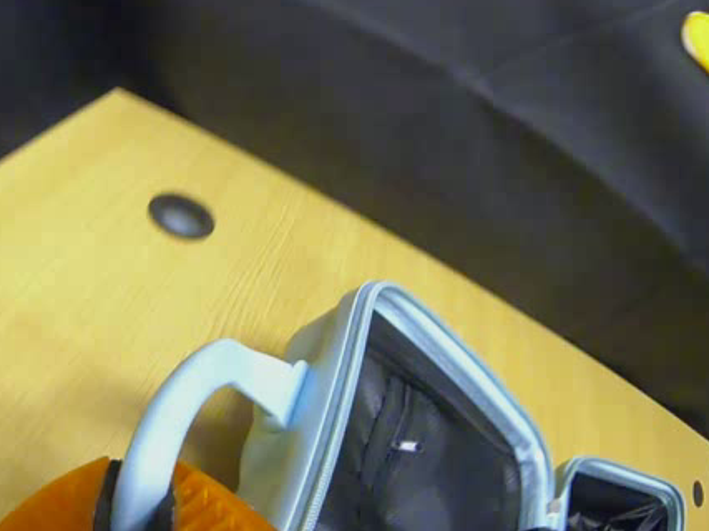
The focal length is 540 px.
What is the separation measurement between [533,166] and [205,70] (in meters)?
0.315

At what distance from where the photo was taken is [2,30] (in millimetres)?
346

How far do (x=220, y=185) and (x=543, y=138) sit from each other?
29.1cm

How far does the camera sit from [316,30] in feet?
1.293

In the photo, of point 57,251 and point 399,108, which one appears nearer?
point 57,251

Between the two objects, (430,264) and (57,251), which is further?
(430,264)

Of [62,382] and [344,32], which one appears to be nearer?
[62,382]

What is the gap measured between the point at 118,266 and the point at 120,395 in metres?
0.091

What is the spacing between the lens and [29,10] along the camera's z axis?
1.134 feet

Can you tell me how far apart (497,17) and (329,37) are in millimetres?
144

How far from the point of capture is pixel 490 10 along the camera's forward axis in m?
0.374

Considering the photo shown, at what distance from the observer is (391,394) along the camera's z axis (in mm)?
279

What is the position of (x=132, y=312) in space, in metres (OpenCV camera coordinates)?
(-0.113, 0.029, 0.252)

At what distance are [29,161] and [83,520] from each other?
28.1 cm

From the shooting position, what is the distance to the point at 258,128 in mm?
458

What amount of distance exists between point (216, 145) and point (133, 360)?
0.816ft

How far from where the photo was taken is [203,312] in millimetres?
282

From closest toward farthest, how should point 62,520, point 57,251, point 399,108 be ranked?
point 62,520 → point 57,251 → point 399,108

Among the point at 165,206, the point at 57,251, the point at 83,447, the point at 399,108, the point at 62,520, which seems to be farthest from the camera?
the point at 399,108

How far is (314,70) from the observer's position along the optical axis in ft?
1.378

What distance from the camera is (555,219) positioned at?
0.502 m

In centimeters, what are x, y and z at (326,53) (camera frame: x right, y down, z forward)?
(-1.2, -19.7, 40.9)

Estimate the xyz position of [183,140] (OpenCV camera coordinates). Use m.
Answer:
(-0.132, -0.115, 0.392)
